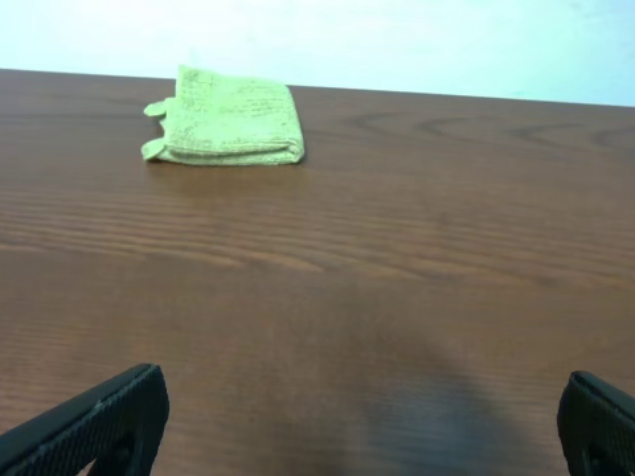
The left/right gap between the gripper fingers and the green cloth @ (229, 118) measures 133 mm to the left.
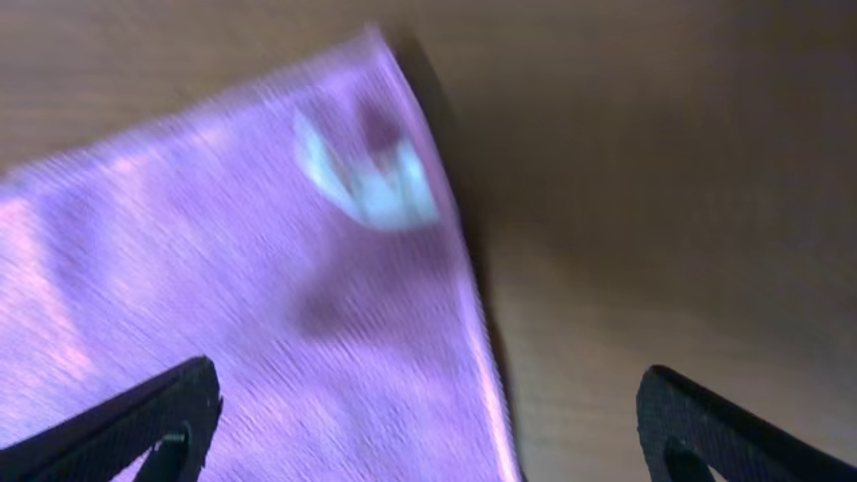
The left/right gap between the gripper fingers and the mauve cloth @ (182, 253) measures 77 mm to the left.
